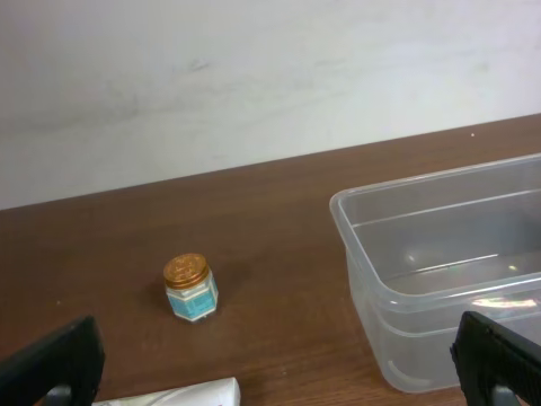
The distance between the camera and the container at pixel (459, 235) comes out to 333mm.
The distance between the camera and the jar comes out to 315mm.
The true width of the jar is 41mm.
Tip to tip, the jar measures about 59mm.
